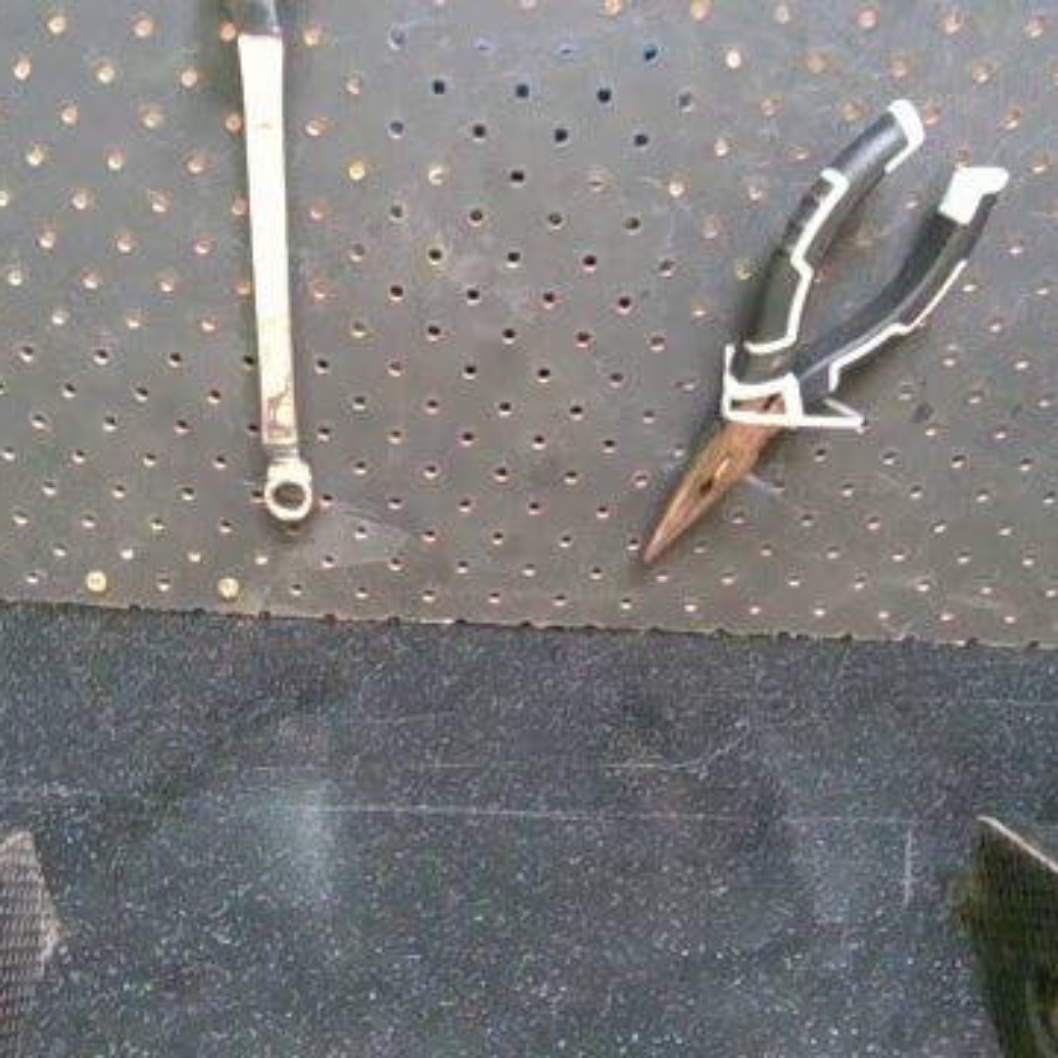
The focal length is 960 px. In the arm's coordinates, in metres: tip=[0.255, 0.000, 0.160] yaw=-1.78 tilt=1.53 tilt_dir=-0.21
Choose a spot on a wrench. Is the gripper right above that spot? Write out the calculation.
Wrench: at (268, 265)
Spot straight below the gripper: below the image
Error right in the image ≈ -0.086 m
Error up in the image ≈ 0.241 m
Image right, in the arm's axes = (cos(yaw), sin(yaw)) = (cos(-1.78), sin(-1.78)) = (-0.208, -0.978)
Image up, in the arm's axes = (-sin(yaw), cos(yaw)) = (0.978, -0.208)
Move = error right × image right + error up × image up = -0.086 × (-0.208, -0.978) + 0.241 × (0.978, -0.208) = (0.254, 0.034) m
Target = tip + move = (0.255, 0.000) + (0.254, 0.034) = (0.509, 0.034) m
Length of the move = √(0.254² + 0.034²) = 0.256 m
Lined up (within 0.02 m)? 0.256 ≥ 0.02, so no
